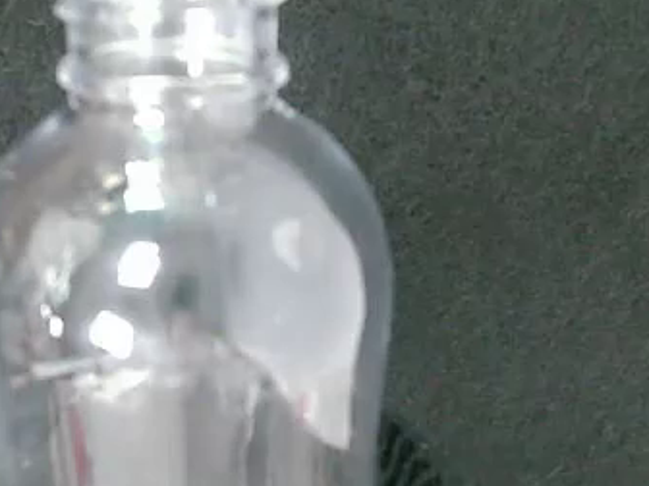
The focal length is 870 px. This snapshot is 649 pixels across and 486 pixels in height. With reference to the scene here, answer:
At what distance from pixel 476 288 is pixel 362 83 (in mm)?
54

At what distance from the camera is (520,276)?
0.211 m

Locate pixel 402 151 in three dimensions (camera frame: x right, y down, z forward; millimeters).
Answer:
(17, -20, 201)

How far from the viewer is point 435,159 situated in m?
0.203

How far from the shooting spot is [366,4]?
0.193m

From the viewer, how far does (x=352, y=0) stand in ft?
0.631

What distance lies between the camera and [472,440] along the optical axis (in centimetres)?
21.9

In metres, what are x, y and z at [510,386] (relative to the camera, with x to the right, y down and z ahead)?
(0.045, 0.035, 0.217)

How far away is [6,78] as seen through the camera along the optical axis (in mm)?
181

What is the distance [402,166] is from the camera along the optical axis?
7.94 inches

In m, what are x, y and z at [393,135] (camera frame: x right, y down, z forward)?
(0.015, -0.024, 0.200)

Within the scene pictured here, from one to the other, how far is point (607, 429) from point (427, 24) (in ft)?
0.361

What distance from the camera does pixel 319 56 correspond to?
193 millimetres

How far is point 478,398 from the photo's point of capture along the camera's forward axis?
215 millimetres
